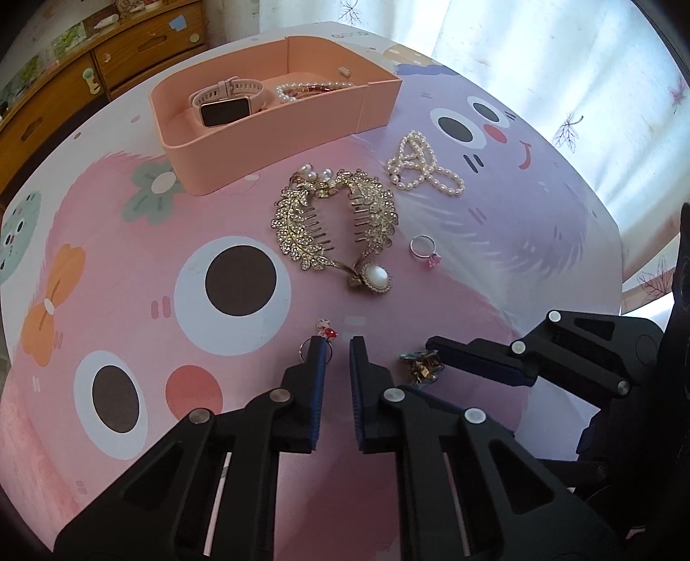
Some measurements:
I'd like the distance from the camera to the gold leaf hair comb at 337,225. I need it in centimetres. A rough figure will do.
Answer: 16 cm.
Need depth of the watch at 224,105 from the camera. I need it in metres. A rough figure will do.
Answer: 0.17 m.
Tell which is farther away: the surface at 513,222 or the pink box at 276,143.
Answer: The surface at 513,222.
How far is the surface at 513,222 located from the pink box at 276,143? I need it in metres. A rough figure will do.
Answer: 0.20 m.
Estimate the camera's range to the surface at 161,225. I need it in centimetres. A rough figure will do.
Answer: 15 cm.
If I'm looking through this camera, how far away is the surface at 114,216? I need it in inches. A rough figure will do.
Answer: 6 in.
